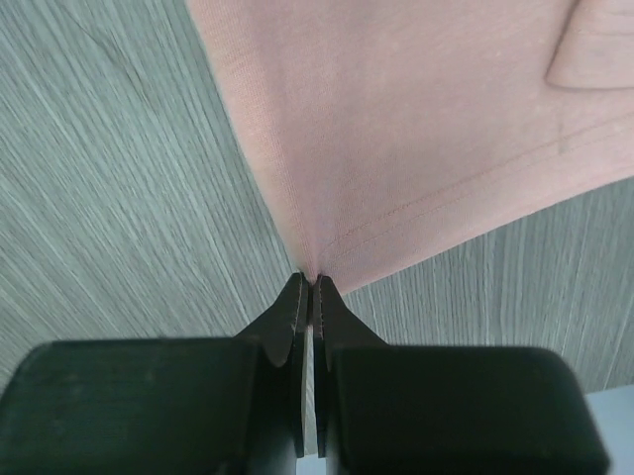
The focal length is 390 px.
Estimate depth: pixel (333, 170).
Somewhere near 0.166 m.
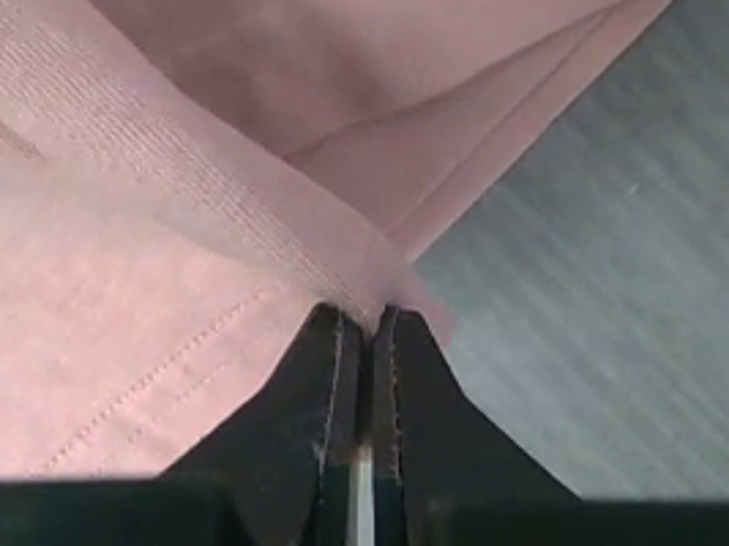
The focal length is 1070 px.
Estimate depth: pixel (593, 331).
Somewhere near 0.202 m.
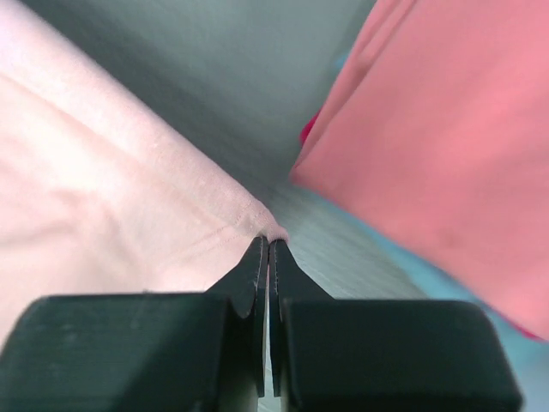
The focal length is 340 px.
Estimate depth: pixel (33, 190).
Somewhere near 0.268 m.
